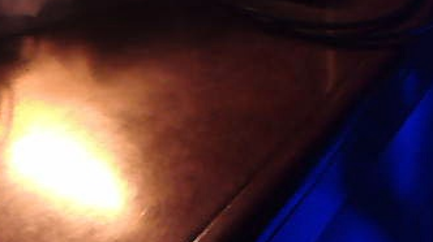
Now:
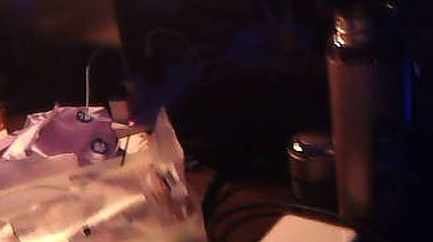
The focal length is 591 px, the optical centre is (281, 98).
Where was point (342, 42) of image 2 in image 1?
out of view
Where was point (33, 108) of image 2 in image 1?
out of view
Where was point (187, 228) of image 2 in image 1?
out of view
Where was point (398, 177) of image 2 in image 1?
out of view
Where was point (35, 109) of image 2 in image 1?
out of view
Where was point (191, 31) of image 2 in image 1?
out of view
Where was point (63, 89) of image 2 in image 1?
out of view
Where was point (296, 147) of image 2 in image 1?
out of view
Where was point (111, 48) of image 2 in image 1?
out of view
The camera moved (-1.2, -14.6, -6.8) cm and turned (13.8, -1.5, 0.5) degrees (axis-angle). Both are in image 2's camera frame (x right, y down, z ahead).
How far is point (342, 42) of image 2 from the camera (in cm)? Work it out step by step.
Same point in image 1: out of view, so can't triangulate
Depth by eye: about 51.1 cm
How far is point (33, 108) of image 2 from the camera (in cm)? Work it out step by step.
Same point in image 1: out of view, so can't triangulate
Depth by eye: about 90.7 cm
